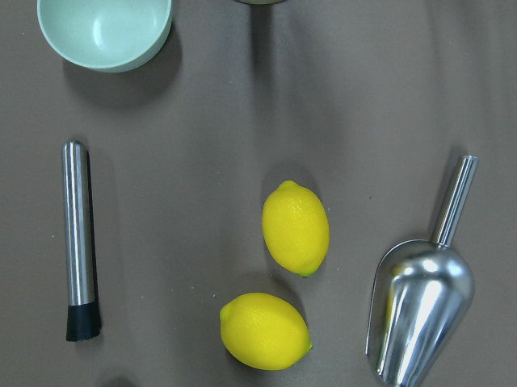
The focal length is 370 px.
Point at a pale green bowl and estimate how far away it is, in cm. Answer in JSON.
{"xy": [102, 35], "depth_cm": 41.4}
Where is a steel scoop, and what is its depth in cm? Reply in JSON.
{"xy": [422, 293], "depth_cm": 36.4}
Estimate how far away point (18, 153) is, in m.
0.416
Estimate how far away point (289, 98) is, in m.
0.408
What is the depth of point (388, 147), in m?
0.400
